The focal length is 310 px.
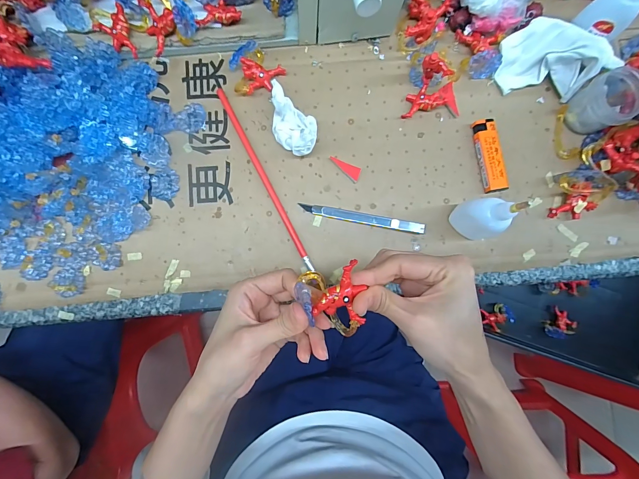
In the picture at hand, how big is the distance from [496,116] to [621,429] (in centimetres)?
132.3

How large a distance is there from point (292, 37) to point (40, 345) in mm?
567

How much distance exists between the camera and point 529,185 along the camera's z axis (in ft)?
1.201

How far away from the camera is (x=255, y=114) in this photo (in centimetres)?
36.0

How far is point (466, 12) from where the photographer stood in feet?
1.186

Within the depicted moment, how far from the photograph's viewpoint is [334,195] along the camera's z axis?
355 millimetres

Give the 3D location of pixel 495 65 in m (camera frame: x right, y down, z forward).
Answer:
(0.196, -0.193, 0.363)

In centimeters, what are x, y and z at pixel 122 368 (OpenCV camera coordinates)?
(-43.4, 28.5, 65.2)

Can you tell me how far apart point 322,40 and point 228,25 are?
10.6cm

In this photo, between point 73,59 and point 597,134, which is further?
point 597,134

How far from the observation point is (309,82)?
36.7 cm

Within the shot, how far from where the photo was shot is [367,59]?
1.224 ft

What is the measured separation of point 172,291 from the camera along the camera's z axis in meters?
0.342

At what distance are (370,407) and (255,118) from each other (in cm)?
38.0

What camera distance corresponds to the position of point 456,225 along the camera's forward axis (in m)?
0.345

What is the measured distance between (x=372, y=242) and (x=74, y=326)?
0.472 metres

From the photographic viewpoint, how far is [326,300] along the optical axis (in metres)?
0.220

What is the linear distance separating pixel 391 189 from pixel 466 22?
0.206 meters

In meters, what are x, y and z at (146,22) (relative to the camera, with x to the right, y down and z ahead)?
(-0.187, -0.233, 0.335)
